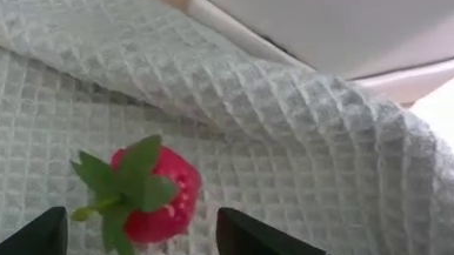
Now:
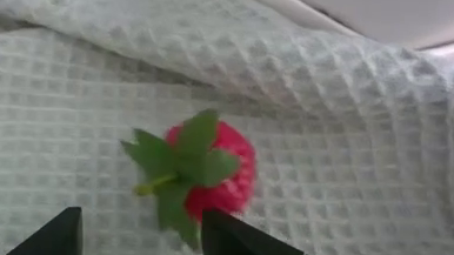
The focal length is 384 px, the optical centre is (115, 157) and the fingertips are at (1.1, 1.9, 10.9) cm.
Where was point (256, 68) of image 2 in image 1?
[199, 94]
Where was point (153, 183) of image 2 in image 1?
[100, 204]
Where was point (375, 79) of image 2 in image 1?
[308, 107]
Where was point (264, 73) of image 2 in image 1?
[205, 98]
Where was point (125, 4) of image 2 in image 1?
[76, 28]
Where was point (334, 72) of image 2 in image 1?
[271, 99]
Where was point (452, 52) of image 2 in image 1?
[379, 83]
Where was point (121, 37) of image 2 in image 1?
[72, 59]
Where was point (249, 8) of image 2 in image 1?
[201, 35]
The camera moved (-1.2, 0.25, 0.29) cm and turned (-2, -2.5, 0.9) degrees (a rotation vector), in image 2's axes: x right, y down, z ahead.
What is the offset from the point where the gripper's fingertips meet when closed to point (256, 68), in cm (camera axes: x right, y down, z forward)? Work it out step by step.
Match in image 1: (199, 94)
Lens distortion: small
Corrected for the turn = (199, 94) rotated by (2, 2.5, -0.9) degrees = (216, 78)
Shift in x = 216 - 256 = -40 px
Pixels from centre = 216 - 115 = 101 px
Depth = (focal length · move right - pixels from centre · move ahead) / shift = (384 · (-1.2) - 101 · 0.29) / (-40) = (-460.8 - 29.29) / (-40) = -490.09 / (-40) = 12.3 cm
Right of the camera = (x - centre x) · depth / focal length = (256 - 115) · 12.3 / 384 = 4.5 cm
Down from the camera = (y - centre y) · depth / focal length = (68 - 157) · 12.3 / 384 = -2.9 cm
From the fingertips = (right, down, depth) - fingertips = (4.5, -2.9, 12.3) - (1.1, 1.9, 10.9) = (3.4, -4.8, 1.4) cm
Would the fingertips close on that exact spot? no
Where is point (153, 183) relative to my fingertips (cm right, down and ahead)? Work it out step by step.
Match in image 1: (100, 204)
Lens distortion: small
Corrected for the turn = (100, 204) rotated by (2, 2.5, -0.9) degrees = (117, 191)
Shift in x = 117 - 153 = -36 px
Pixels from centre = 117 - 115 = 2 px
Depth = (focal length · move right - pixels from centre · move ahead) / shift = (384 · (-1.2) - 2 · 0.29) / (-36) = (-460.8 - 0.58) / (-36) = -461.38 / (-36) = 12.8 cm
Right of the camera = (x - centre x) · depth / focal length = (153 - 115) · 12.8 / 384 = 1.3 cm
Down from the camera = (y - centre y) · depth / focal length = (183 - 157) · 12.8 / 384 = 0.9 cm
From the fingertips = (right, down, depth) - fingertips = (1.3, 0.9, 12.8) - (1.1, 1.9, 10.9) = (0.2, -1.0, 1.9) cm
Would the fingertips close on that exact spot? no
